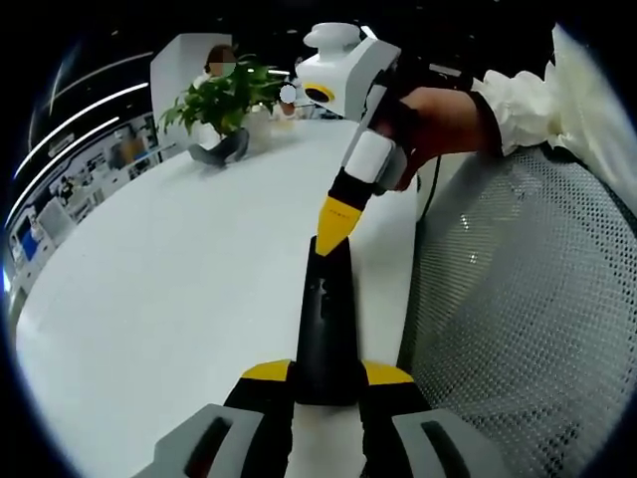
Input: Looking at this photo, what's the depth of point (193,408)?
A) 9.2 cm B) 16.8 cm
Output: A)
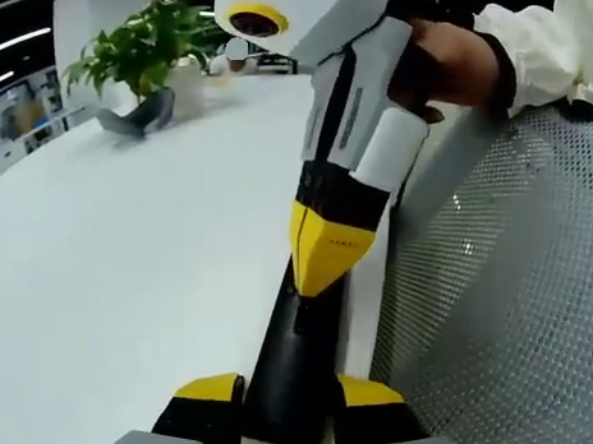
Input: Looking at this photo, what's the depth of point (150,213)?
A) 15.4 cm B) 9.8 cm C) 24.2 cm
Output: C)
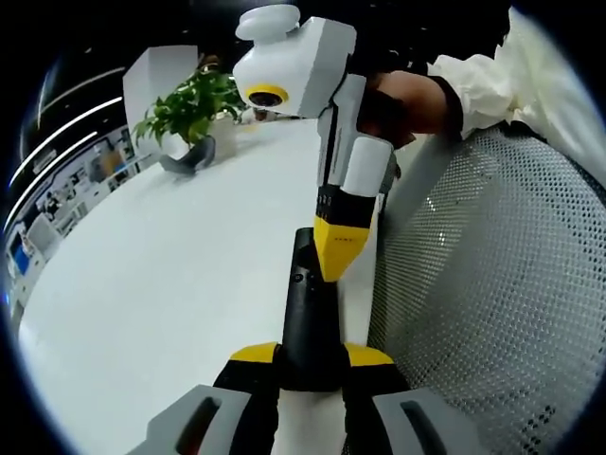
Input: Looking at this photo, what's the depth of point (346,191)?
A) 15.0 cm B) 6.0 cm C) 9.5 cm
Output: C)
